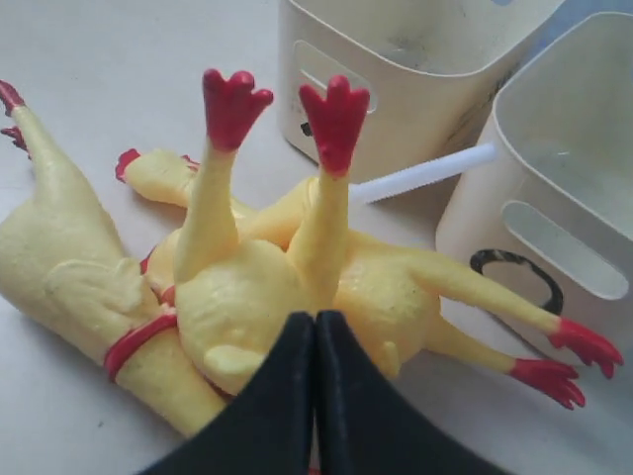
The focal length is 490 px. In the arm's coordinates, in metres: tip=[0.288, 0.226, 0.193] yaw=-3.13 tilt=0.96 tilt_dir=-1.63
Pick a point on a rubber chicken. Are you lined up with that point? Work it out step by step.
Rubber chicken: pixel (69, 274)
Going straight down, the gripper lands at: (266, 470)
Gap right in the image ~ -0.117 m
Gap up in the image ~ 0.083 m
Image right, in the arm's axes = (cos(yaw), sin(yaw)) = (cos(-3.13), sin(-3.13)) = (-1.000, -0.012)
Image up, in the arm's axes = (-sin(yaw), cos(yaw)) = (0.012, -1.000)
Move = gap right * image right + gap up * image up = -0.117 * (-1.000, -0.012) + 0.083 * (0.012, -1.000) = (0.118, -0.082) m
New position = tip + move = (0.288, 0.226) + (0.118, -0.082) = (0.406, 0.144) m
Distance to move = sqrt(0.118**2 + (-0.082)**2) = 0.144 m
Lined up (within 0.02 m)? 0.144 >= 0.02, so no
